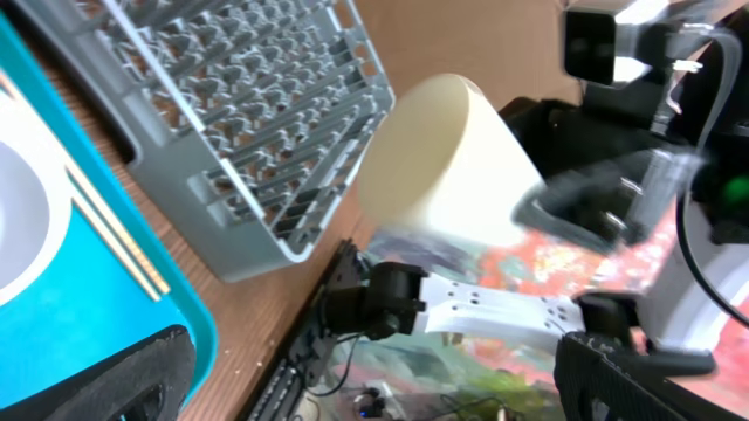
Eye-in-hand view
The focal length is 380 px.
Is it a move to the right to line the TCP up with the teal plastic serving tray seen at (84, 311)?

no

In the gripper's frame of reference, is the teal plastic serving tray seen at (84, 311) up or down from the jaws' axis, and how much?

down by 13.3 cm

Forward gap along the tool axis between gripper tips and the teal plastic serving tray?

approx. 16.4 cm

